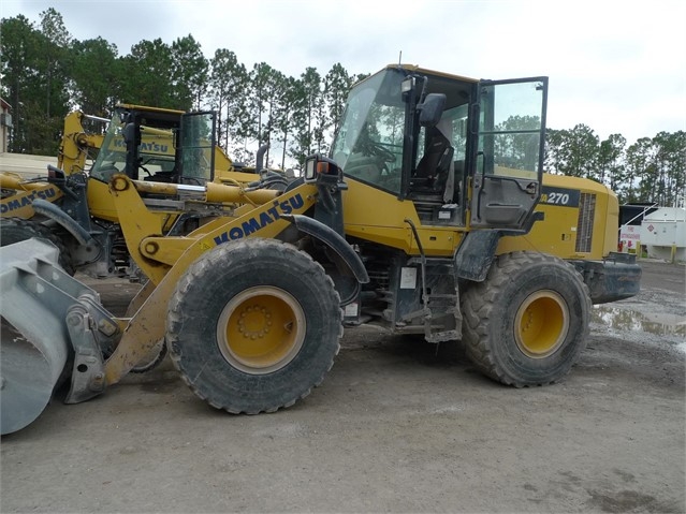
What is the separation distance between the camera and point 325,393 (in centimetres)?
422

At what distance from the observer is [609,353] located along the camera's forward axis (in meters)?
6.17

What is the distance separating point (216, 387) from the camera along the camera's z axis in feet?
11.4

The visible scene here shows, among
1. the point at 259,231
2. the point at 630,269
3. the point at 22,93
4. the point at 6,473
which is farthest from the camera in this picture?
the point at 22,93

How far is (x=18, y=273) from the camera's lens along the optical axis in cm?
327

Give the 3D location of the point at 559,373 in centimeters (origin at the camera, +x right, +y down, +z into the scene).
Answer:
(201, 109, 481)

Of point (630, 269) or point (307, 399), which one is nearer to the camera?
point (307, 399)

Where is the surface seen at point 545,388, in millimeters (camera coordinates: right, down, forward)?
(1825, 1188, 4664)

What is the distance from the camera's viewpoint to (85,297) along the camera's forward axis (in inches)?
152

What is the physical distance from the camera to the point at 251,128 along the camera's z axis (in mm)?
35469

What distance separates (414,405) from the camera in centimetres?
410

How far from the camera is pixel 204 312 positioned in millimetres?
3471

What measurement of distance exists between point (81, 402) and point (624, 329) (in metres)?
7.29

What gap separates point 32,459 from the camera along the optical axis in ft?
9.32

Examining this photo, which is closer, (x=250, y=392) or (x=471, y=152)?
(x=250, y=392)

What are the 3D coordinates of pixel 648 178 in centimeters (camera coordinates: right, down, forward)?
(2991, -766, 5069)

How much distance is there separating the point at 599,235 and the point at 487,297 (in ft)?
6.90

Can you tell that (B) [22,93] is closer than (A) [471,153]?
No

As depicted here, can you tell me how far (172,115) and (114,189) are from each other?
4489mm

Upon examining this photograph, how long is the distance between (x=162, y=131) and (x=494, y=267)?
6147 millimetres

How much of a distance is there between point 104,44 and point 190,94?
13867mm

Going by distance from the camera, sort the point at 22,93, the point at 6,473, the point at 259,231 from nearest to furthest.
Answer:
1. the point at 6,473
2. the point at 259,231
3. the point at 22,93

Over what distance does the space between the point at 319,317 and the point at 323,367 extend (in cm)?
37
